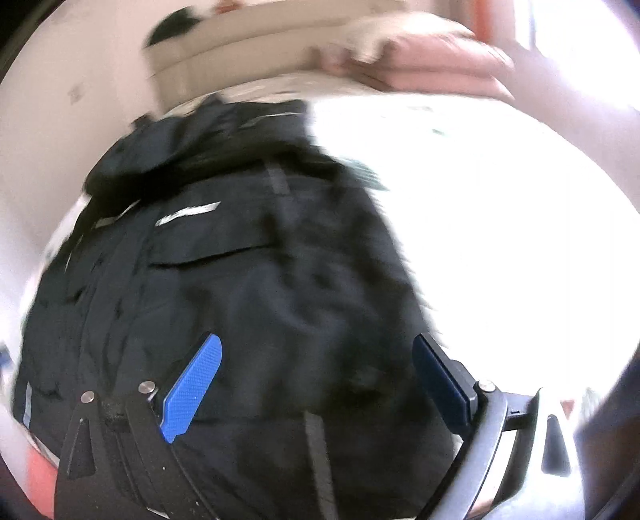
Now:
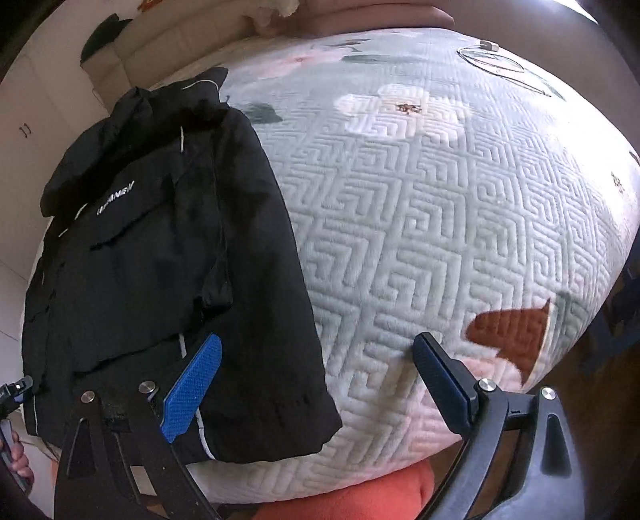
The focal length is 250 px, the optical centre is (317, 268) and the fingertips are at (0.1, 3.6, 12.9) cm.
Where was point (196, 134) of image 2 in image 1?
[292, 173]
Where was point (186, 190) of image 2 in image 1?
[302, 245]
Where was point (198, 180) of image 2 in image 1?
[322, 240]
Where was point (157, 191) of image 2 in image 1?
[251, 228]
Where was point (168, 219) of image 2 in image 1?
[271, 267]
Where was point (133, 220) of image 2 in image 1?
[219, 252]
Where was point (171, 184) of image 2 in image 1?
[274, 228]
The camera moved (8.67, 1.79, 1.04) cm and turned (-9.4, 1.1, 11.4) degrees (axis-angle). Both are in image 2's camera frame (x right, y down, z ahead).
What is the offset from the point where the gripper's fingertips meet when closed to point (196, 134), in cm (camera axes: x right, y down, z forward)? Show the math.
In image 1: (292, 173)
Lens distortion: too large to triangulate
Depth by eye ~ 23.1 cm
Right of the camera ~ -13.9 cm
Down from the camera ~ -15.4 cm
Offset = (right, down, depth) - fingertips = (-13.9, -15.4, 23.1) - (0.1, 3.6, 12.9) = (-14.0, -19.0, 10.2) cm
Between the fingers? no
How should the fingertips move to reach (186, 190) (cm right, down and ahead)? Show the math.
In image 1: (302, 245)
Lens distortion: too large to triangulate
Depth by eye ~ 17.9 cm
Right of the camera ~ -10.9 cm
Down from the camera ~ -6.5 cm
Offset = (right, down, depth) - fingertips = (-10.9, -6.5, 17.9) - (0.1, 3.6, 12.9) = (-11.0, -10.1, 5.0) cm
Between the fingers? no
